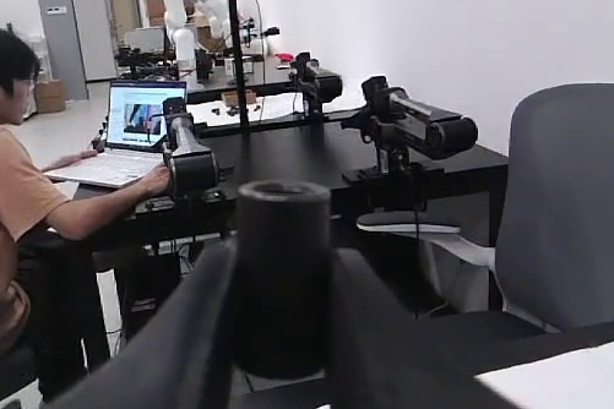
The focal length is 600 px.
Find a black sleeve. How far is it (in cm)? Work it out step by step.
Position in the image: (282, 233)
Edges: (278, 379), (284, 182)
Span in pixels = sqrt((284 - 278)^2 + (379 - 182)^2) = 197 px
Physical span: about 3.6 cm
Depth = focal length * physical span / span in pixels = 600 * 3.6 / 197 = 11.0 cm
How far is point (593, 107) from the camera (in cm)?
119.8
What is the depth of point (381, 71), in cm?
235.9
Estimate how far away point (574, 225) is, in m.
1.19
